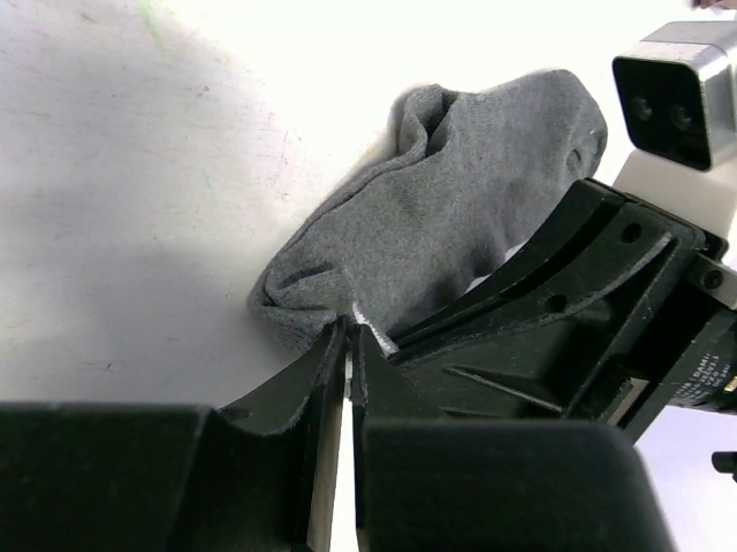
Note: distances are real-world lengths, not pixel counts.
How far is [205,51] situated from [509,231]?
0.573ft

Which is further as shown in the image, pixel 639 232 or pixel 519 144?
pixel 519 144

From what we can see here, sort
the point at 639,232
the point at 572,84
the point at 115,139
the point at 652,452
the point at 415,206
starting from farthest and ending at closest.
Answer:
the point at 652,452 > the point at 572,84 > the point at 415,206 > the point at 639,232 > the point at 115,139

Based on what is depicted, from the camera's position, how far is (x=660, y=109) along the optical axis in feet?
0.529

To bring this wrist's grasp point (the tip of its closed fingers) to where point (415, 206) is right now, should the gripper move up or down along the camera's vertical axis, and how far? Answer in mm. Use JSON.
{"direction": "up", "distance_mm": 46}

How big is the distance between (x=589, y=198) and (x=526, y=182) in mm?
64

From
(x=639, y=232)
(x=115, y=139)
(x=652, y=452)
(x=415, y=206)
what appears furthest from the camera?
(x=652, y=452)

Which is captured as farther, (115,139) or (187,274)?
(187,274)

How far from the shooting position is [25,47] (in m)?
0.082

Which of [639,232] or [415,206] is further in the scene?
[415,206]

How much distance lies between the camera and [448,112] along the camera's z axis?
0.167 meters

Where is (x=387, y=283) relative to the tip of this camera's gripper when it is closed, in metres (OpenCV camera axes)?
(0.014, -0.016, 0.028)

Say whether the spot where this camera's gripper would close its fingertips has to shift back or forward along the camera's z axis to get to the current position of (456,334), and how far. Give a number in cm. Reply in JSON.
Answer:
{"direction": "forward", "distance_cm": 1.9}

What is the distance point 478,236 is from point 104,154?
161mm

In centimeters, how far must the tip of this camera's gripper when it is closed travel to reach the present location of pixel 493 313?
5.6

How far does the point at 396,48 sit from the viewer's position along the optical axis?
0.149m

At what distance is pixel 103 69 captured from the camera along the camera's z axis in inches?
3.60

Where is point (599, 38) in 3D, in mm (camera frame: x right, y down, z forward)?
(138, -142, 263)

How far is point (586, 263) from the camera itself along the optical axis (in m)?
0.156

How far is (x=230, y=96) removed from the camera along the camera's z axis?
113mm

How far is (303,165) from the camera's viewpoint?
13.5 centimetres

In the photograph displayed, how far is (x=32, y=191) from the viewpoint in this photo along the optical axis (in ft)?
0.292

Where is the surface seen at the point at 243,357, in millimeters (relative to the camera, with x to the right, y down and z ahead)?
(-38, 24, 140)

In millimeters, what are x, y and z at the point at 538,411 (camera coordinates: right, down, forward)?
(68, 52, 177)

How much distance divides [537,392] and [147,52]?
16.4cm

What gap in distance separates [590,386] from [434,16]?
144 mm

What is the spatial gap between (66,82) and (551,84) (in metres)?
0.214
